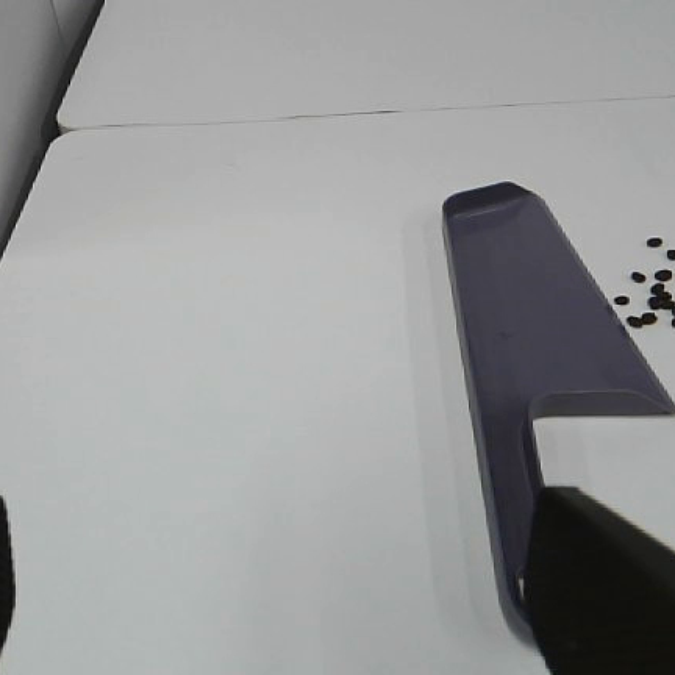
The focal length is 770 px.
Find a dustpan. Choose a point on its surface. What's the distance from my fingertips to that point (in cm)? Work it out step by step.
Where the fingertips would meet: pixel (267, 543), depth ≈ 12.1 cm
Dustpan: pixel (536, 335), depth ≈ 48.7 cm
Forward = object depth − fingertip depth = 48.7 − 12.1 = 36.6 cm
Right of the fingertips ≈ 16.9 cm
Down from the fingertips ≈ -3.6 cm
Distance = √(forward² + right² + down²) = √(36.6² + 16.9² + (-3.6)²) = 40.5 cm
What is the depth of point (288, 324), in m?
0.517
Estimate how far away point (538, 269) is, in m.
0.528
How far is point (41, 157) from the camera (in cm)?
72.6
